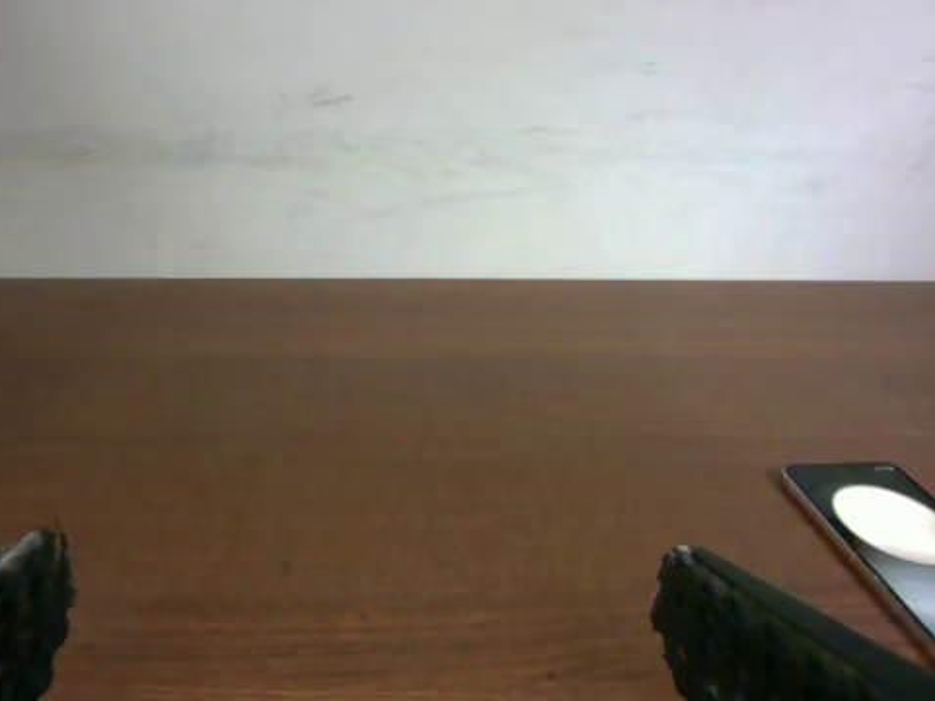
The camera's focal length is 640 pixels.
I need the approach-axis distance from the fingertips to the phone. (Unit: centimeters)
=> around 17.4 centimetres
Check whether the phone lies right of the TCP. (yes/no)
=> yes
